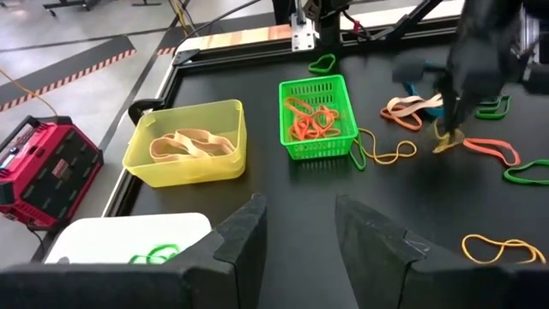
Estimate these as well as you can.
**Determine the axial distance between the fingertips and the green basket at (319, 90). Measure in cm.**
42.2 centimeters

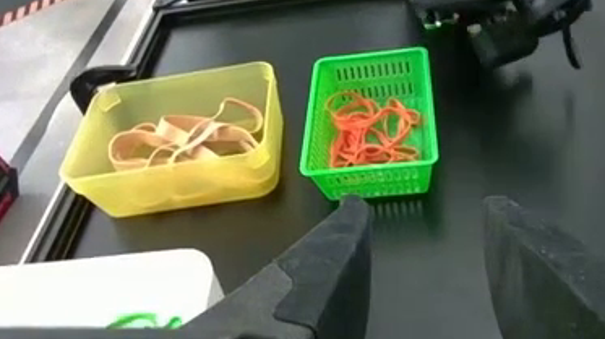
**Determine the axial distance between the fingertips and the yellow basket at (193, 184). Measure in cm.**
32.4 centimeters

